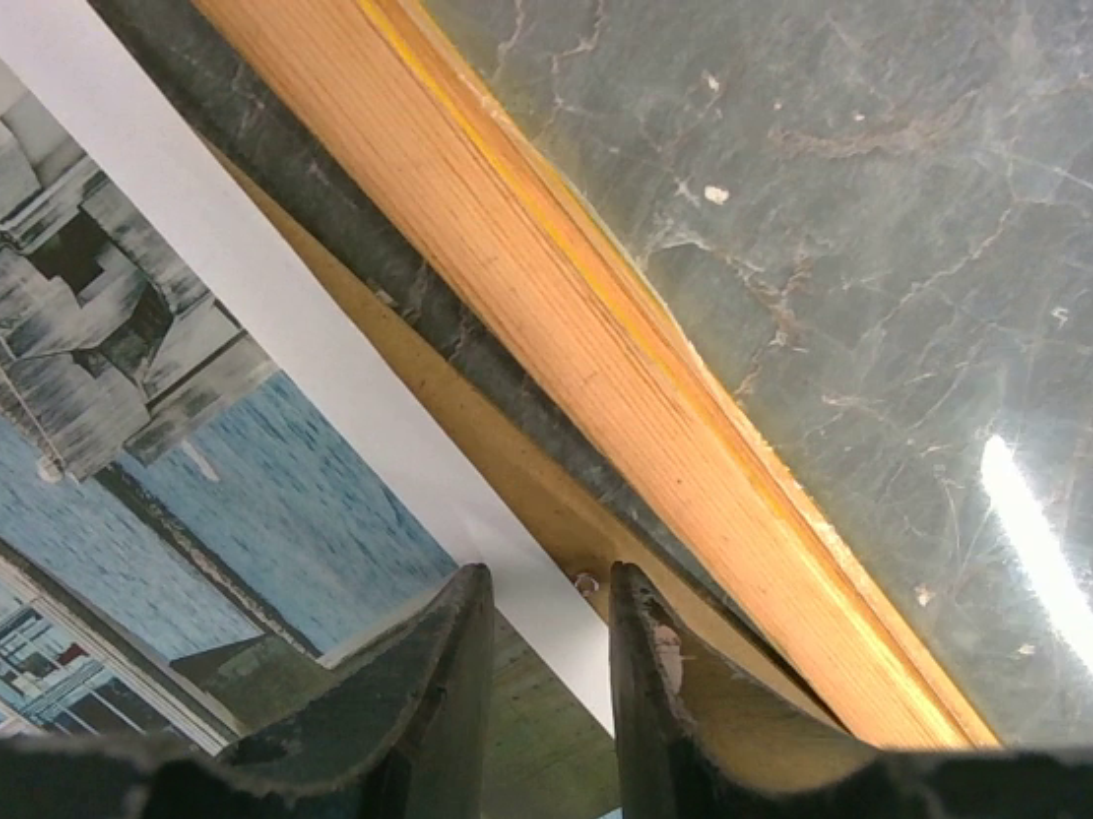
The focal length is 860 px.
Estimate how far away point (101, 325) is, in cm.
12.6
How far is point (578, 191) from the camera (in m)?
0.127
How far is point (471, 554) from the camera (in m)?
0.148
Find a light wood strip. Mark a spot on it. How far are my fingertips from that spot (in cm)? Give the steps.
Where the fingertips would meet: pixel (546, 581), depth ≈ 14.9 cm
Light wood strip: pixel (357, 60), depth ≈ 11.1 cm
Forward = object depth - fingertip depth = 11.1 - 14.9 = -3.8 cm
Right of the fingertips ≈ -2.4 cm
Down from the fingertips ≈ -7.3 cm
Straight-line distance = sqrt(forward^2 + right^2 + down^2) = sqrt((-3.8)^2 + (-2.4)^2 + (-7.3)^2) = 8.6 cm
